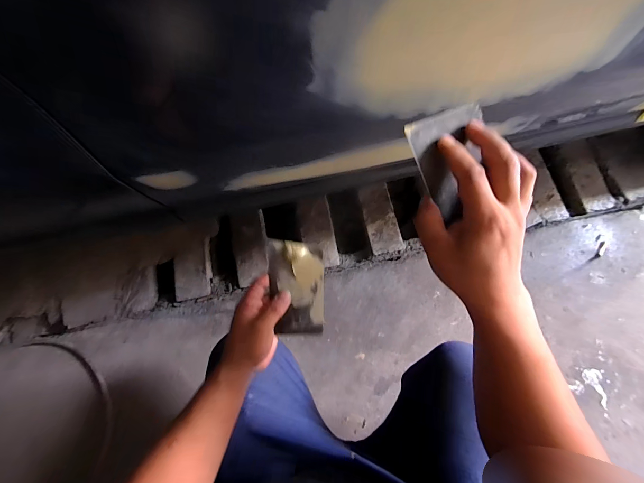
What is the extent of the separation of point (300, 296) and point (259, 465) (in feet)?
0.83

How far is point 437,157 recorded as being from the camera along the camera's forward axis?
258 millimetres

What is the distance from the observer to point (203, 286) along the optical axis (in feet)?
2.93

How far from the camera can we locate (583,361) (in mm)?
805

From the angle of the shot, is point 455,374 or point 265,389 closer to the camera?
point 455,374

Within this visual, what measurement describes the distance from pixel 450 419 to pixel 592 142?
1.13 m

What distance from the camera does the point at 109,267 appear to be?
3.233 ft

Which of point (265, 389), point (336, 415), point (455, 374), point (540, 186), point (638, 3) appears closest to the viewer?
point (638, 3)

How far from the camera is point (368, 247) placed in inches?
36.97

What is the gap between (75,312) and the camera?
2.774 ft

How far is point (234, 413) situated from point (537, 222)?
104.3cm

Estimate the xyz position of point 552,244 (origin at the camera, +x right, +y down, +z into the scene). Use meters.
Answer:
(0.687, 0.010, 0.893)

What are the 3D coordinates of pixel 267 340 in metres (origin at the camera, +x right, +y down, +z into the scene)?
(-0.070, 0.126, 0.382)

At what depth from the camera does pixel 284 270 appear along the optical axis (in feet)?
1.31

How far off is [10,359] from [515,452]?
114.1cm

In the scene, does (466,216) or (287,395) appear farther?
(287,395)

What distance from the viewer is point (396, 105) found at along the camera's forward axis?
0.32 m

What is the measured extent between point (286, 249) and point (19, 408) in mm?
1076

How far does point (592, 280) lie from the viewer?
0.86 metres

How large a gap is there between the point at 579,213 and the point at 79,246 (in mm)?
1597

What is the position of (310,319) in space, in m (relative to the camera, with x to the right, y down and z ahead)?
(-0.017, 0.109, 0.416)

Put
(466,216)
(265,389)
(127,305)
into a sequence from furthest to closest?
(127,305) → (265,389) → (466,216)

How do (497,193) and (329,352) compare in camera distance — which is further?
(329,352)
